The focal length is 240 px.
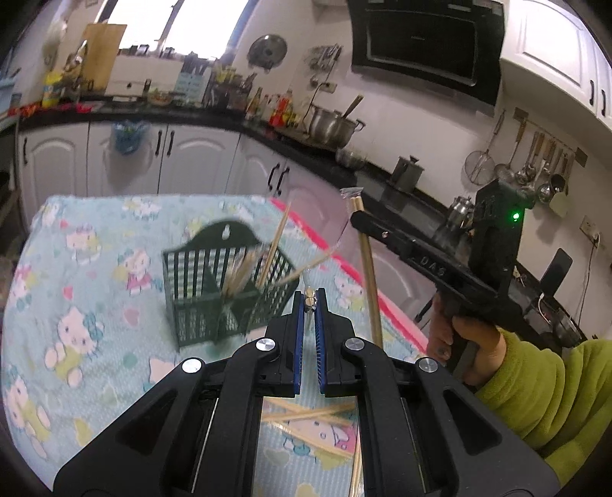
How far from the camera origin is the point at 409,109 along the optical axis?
1.038 meters

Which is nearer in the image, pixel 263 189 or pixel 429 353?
pixel 429 353

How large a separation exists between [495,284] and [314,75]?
1.837 m

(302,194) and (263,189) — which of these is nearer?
(302,194)

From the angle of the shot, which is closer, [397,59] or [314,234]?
[314,234]

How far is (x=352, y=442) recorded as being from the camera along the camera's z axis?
0.231 metres

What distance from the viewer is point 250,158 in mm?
1129

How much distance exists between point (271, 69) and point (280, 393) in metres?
1.996

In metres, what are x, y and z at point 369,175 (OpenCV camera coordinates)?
(0.287, -0.305, 1.006)

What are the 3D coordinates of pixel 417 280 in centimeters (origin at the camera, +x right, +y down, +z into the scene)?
(30.8, 10.1, 59.4)

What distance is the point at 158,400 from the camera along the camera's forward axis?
4.6 centimetres

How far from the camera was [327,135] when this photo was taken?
3.485 ft

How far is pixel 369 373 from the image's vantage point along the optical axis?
2.42 inches

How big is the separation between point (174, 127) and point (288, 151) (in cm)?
59.0

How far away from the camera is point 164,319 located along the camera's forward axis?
29.7 centimetres

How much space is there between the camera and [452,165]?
36.70 inches

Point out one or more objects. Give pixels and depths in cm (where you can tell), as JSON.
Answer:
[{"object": "cloth-covered counter", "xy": [77, 291]}, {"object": "green holder", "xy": [226, 294], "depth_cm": 26.0}]

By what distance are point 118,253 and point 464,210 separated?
1028 mm
